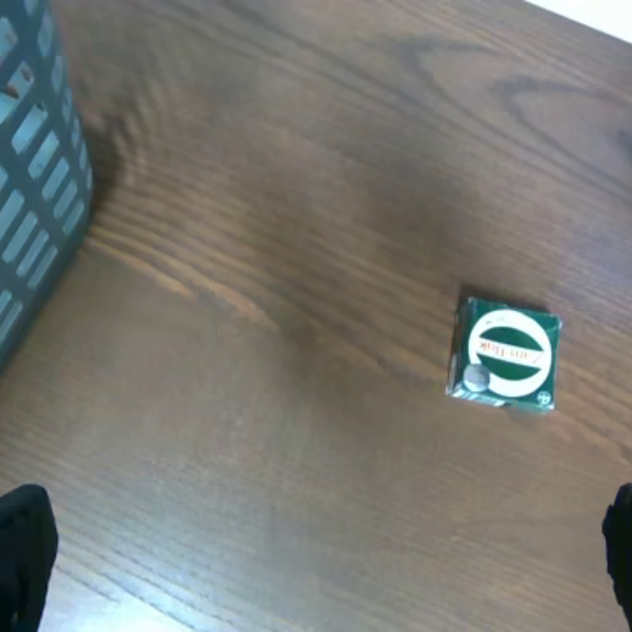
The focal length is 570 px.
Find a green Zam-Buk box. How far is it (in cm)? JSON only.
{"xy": [506, 336], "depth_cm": 36.6}
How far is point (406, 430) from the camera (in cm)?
36.9
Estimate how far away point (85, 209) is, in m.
0.35
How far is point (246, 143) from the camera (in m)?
0.42
